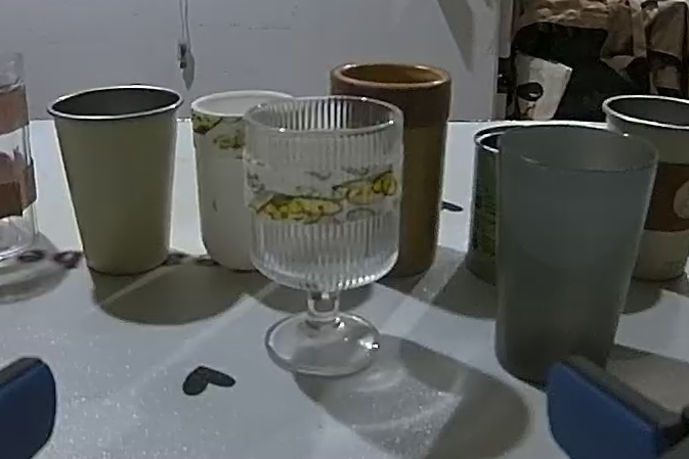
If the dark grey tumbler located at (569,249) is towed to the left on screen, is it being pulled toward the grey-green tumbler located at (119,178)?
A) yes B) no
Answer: A) yes
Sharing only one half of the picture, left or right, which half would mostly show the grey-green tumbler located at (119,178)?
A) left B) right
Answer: A) left
